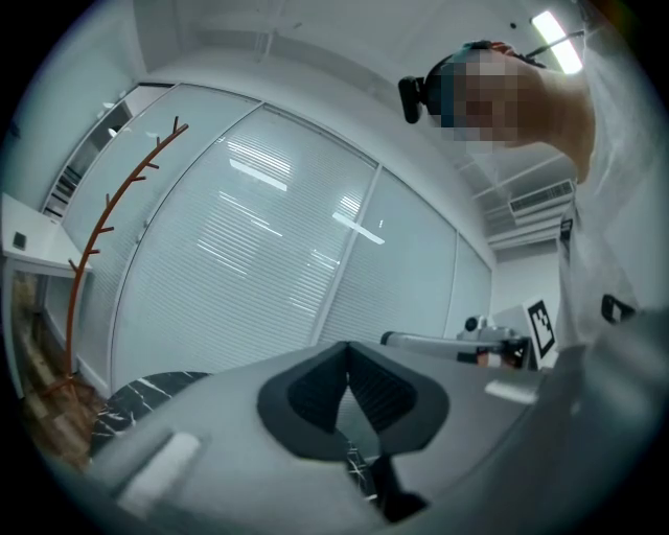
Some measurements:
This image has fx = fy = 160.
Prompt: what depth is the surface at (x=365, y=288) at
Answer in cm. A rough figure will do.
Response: Somewhere near 93 centimetres.

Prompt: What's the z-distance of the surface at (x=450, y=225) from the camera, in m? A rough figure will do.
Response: About 1.40 metres.

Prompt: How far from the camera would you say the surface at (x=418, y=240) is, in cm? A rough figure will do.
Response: I'd estimate 117 centimetres.

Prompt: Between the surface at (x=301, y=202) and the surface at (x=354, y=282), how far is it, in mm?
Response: My estimate is 563 millimetres.

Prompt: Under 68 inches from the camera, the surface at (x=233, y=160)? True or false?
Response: True.

